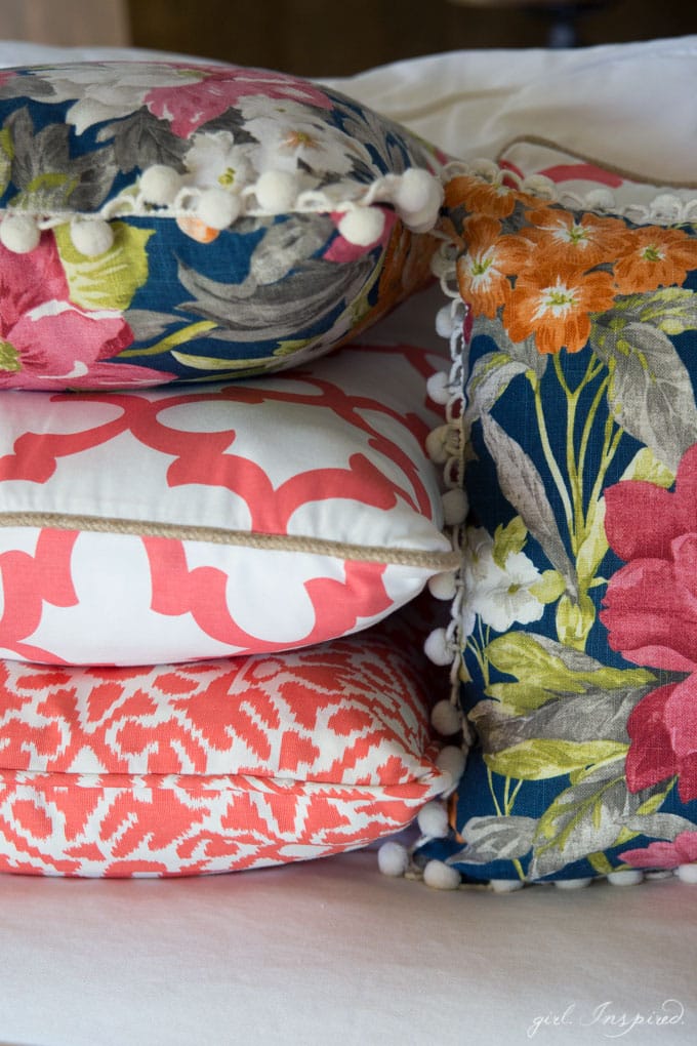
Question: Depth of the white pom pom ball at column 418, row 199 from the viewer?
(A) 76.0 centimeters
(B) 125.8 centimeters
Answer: (A) 76.0 centimeters

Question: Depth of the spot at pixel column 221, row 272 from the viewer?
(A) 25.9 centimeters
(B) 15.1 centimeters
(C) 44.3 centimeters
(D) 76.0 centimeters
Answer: (D) 76.0 centimeters

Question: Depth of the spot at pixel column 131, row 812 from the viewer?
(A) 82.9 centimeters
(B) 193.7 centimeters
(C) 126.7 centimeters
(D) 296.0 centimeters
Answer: (A) 82.9 centimeters

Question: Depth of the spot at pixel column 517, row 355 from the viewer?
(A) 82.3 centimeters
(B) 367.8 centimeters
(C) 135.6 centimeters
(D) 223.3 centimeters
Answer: (A) 82.3 centimeters

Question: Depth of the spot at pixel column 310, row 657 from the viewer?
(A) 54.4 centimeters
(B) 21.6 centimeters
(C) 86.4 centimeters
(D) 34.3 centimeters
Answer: (C) 86.4 centimeters

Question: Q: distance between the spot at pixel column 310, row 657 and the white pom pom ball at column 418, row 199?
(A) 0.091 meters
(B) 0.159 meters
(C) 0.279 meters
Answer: (C) 0.279 meters

